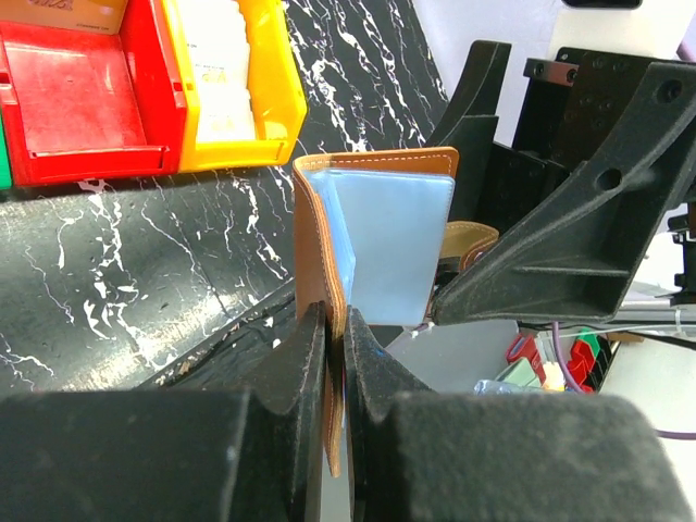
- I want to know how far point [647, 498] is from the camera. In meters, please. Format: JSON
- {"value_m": 0.029}
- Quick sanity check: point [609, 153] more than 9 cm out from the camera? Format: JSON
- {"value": true}
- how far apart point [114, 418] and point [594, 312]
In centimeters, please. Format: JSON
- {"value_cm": 19.8}
